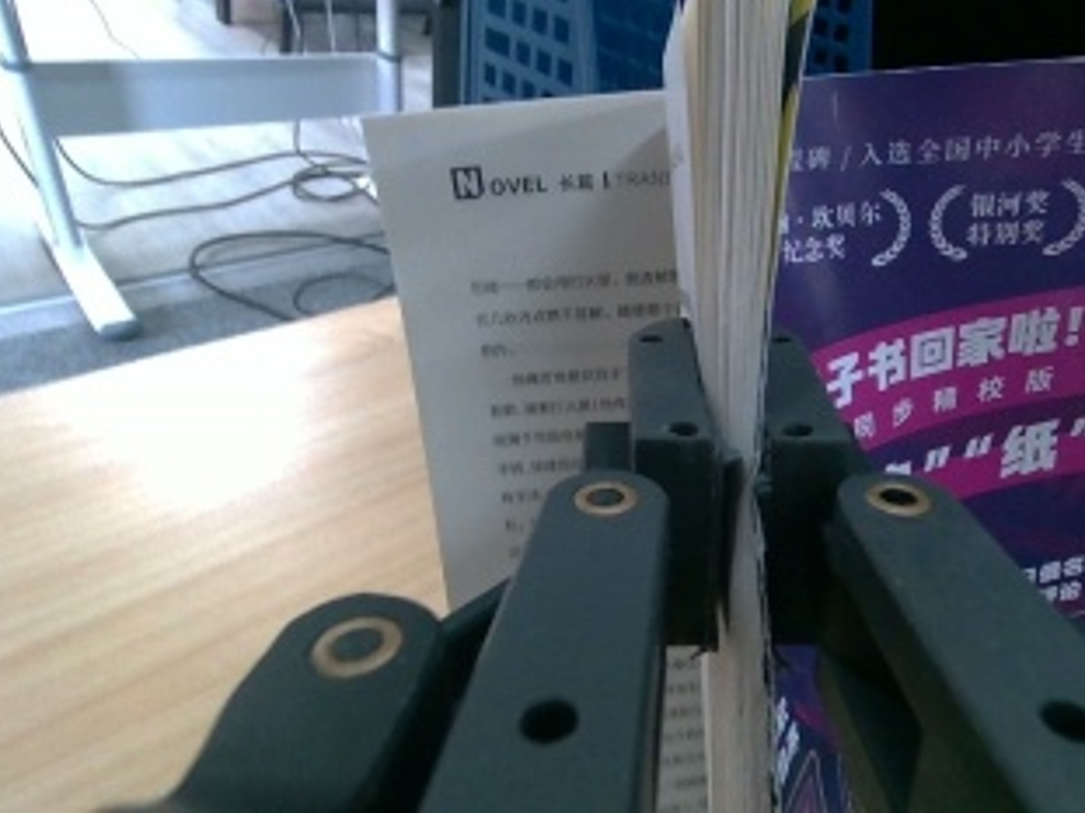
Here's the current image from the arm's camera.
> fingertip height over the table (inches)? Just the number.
8.2
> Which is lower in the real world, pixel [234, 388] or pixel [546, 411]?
pixel [234, 388]
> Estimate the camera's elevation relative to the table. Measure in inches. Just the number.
10.4
